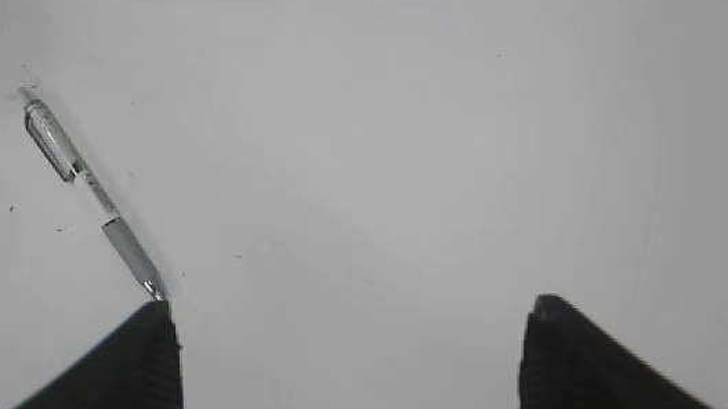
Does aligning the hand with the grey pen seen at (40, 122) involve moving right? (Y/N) N
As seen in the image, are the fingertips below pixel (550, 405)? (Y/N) N
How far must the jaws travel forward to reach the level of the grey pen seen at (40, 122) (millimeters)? 274 millimeters
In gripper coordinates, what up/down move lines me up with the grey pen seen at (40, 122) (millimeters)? down: 61 millimeters
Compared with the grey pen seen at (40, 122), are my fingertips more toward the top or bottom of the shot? bottom
